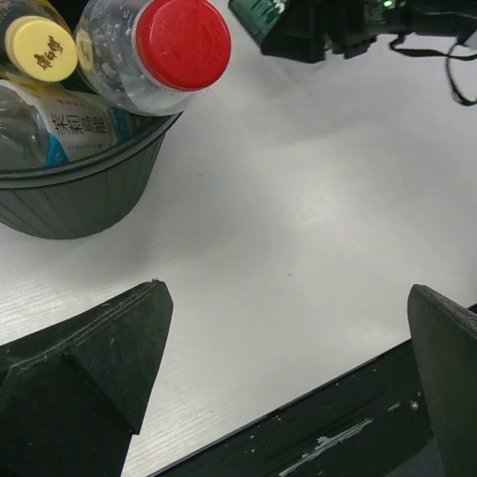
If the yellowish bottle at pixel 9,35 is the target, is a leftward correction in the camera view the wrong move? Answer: no
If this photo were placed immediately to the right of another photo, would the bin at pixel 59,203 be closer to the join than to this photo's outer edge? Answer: yes
